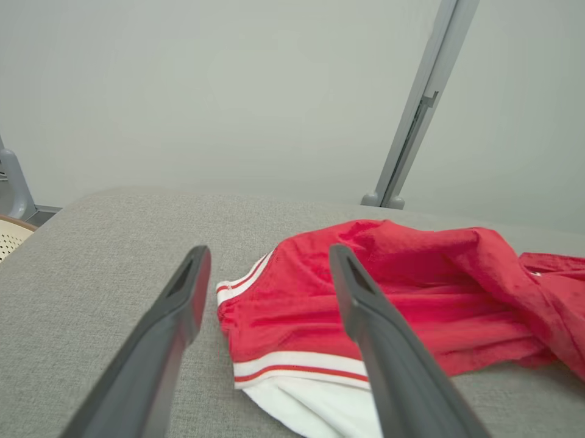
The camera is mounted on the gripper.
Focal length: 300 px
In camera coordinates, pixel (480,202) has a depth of 0.798 m.
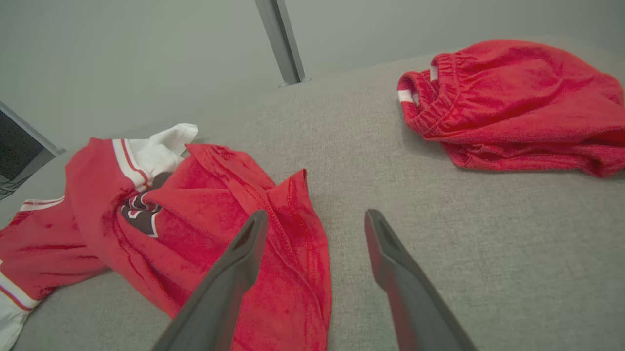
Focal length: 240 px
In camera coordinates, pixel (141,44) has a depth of 0.618 m.
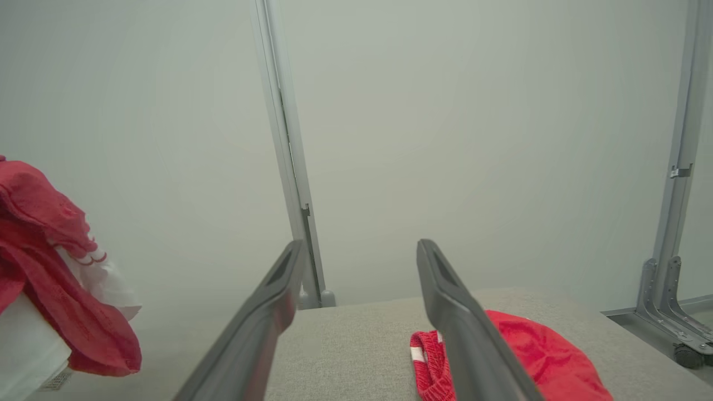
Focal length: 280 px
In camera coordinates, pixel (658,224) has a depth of 0.694 m.
